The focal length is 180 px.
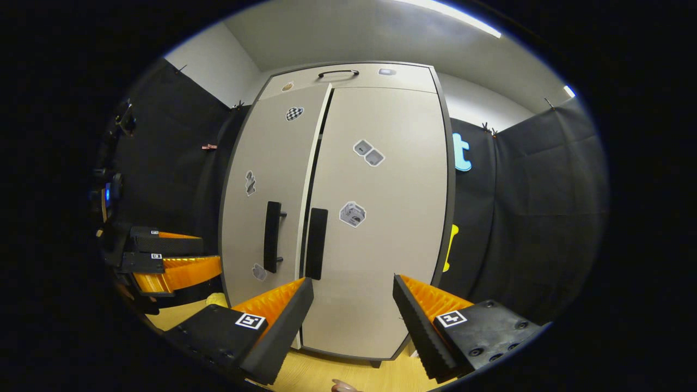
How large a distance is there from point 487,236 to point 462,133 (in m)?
0.81

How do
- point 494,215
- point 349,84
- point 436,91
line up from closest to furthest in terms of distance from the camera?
1. point 436,91
2. point 349,84
3. point 494,215

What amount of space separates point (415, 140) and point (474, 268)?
104.8cm

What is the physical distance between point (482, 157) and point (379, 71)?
98.7cm

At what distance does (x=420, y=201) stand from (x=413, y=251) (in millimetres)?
96

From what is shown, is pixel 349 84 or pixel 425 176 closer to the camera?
pixel 425 176

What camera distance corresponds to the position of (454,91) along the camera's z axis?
103.6 centimetres

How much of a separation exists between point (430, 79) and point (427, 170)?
0.34 metres

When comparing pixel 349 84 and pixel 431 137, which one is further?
pixel 349 84

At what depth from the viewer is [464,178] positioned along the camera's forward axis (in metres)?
0.89

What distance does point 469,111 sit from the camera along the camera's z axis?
0.97 metres

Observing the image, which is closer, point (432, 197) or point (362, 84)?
point (432, 197)

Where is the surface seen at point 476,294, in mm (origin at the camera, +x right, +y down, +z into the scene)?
(825, 693, 736)

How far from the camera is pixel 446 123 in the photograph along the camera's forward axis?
296 mm

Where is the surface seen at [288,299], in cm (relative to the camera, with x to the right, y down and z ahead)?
(-4.2, 7.7, 9.6)

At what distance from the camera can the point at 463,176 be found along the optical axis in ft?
2.94

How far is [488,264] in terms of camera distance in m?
0.76

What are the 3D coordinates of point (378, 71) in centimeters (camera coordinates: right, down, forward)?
(8.4, -42.8, 36.8)

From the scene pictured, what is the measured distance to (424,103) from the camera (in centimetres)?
30.9

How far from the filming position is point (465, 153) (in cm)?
91.3

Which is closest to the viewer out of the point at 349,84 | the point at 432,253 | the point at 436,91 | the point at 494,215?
the point at 432,253

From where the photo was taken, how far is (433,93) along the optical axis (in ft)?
1.04

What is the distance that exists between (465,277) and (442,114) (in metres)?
1.07
